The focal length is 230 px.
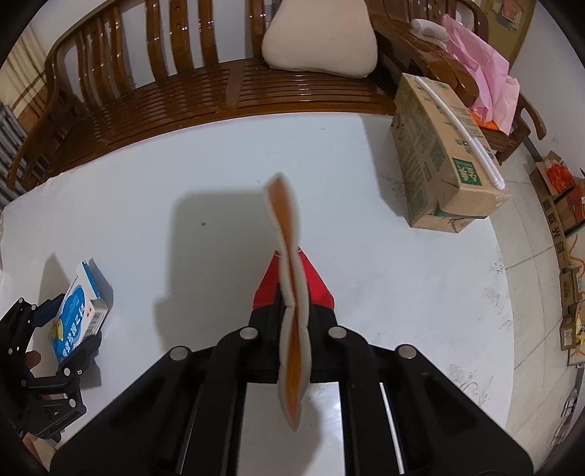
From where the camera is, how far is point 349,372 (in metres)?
0.057

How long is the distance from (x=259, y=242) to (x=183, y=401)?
0.128 meters

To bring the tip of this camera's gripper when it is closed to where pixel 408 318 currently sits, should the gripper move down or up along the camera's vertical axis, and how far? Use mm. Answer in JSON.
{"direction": "down", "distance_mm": 25}

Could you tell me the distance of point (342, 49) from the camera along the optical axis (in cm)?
55.8

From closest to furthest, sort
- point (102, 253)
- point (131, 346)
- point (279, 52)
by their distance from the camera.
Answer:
point (131, 346)
point (102, 253)
point (279, 52)

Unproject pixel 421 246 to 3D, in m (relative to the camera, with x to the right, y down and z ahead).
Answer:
(0.106, 0.010, 0.165)

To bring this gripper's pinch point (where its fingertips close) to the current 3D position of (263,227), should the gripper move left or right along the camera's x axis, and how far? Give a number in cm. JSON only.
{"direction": "left", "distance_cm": 2.4}

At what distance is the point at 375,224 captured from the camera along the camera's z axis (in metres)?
0.173

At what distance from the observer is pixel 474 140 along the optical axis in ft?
0.359

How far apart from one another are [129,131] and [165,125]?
173mm

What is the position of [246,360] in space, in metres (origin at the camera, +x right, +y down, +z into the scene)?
(-0.016, 0.043, 0.068)

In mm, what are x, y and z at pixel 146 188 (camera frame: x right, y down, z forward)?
(-150, -48, 193)

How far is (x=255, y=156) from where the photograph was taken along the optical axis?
7.99 inches

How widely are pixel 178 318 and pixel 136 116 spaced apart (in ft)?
2.798

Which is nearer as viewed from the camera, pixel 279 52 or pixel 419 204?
pixel 419 204

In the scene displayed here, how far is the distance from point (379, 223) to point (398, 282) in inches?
1.97

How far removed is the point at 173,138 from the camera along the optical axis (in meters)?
0.220

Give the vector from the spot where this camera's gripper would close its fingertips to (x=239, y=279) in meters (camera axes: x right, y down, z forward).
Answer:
(-0.040, -0.005, 0.029)

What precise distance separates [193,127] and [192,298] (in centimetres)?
19.3

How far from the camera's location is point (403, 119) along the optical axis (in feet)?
0.555

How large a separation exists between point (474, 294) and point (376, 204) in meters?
0.125

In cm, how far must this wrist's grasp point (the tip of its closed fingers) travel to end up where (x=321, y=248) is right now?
4.9

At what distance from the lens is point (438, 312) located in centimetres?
14.3

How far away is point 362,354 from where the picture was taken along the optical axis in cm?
6.5

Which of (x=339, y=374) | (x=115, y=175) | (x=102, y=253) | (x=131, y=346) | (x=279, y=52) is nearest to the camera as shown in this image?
(x=339, y=374)

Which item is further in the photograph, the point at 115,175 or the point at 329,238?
the point at 115,175

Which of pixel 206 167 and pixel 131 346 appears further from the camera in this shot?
pixel 206 167
